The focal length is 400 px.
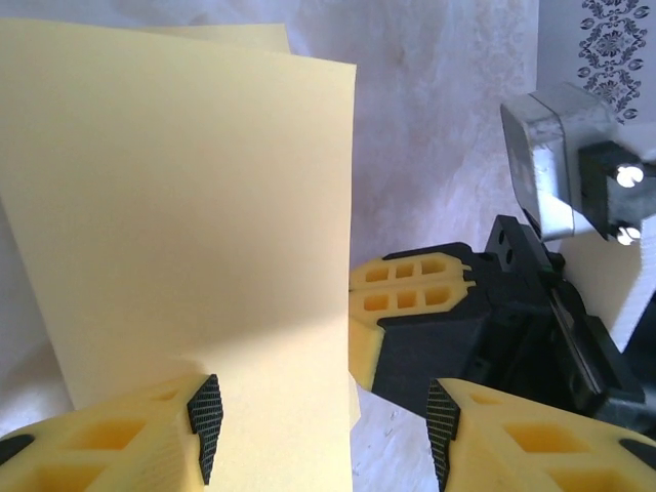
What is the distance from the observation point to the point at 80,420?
2.71 inches

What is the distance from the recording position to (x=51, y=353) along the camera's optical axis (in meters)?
0.10

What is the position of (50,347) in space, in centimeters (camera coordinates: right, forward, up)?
(-6.7, 9.8, -2.4)

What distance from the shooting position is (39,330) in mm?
96

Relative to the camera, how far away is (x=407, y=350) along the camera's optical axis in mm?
146

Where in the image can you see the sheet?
[186,205]

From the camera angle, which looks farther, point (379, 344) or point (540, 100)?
point (379, 344)

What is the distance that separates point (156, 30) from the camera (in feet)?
0.37

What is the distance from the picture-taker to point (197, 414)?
7.9 cm

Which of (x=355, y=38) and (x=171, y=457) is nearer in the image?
(x=171, y=457)

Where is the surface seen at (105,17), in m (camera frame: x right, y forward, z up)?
(-0.055, 0.101, 0.059)

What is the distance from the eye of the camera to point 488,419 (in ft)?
0.23

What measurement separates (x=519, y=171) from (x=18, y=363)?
0.493ft

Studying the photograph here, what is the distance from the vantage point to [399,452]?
27.3 centimetres

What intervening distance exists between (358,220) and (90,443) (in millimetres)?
155

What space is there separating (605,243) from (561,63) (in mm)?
555

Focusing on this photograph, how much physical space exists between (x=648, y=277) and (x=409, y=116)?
15.6 cm

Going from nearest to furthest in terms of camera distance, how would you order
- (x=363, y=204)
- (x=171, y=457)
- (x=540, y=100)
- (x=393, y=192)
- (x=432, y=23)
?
(x=171, y=457) < (x=540, y=100) < (x=363, y=204) < (x=393, y=192) < (x=432, y=23)
